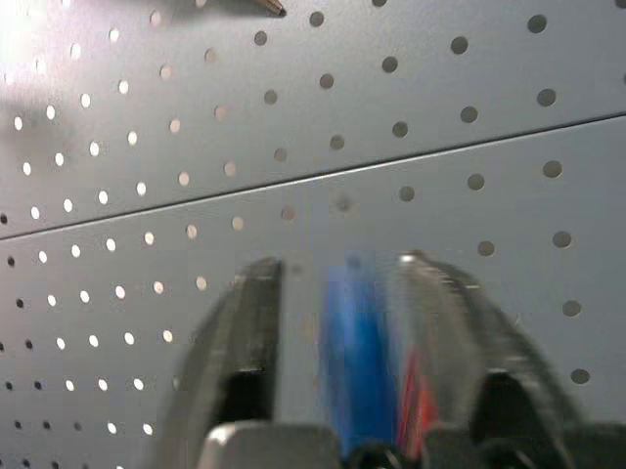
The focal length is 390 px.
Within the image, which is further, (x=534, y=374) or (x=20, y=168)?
(x=20, y=168)

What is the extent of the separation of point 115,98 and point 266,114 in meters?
0.082

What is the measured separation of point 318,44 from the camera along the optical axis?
15.3 centimetres

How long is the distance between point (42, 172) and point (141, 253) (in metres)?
0.077

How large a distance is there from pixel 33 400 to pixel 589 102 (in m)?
0.313

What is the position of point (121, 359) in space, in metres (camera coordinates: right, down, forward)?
(-0.101, 0.065, 0.202)

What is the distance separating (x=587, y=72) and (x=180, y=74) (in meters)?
0.160

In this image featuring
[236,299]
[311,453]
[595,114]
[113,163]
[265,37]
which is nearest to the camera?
[311,453]

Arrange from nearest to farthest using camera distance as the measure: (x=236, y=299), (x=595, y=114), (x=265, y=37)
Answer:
(x=236, y=299)
(x=595, y=114)
(x=265, y=37)

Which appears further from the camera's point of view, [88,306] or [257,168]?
[88,306]

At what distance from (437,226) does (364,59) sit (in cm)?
7.0

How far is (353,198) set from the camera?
15.6 centimetres

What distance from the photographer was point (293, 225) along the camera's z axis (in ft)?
0.543

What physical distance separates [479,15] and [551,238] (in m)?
0.083

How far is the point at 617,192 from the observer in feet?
0.417

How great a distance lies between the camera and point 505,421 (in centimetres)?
6.5

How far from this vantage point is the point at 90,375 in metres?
0.210

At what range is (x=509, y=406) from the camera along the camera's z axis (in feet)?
0.212

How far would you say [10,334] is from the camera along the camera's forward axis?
0.750ft

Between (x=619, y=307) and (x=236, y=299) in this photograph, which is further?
(x=619, y=307)

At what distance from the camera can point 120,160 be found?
0.190m

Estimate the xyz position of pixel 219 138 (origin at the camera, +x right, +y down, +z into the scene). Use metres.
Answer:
(-0.042, -0.044, 0.172)

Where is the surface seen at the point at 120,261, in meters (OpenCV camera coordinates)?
(-0.098, 0.013, 0.196)
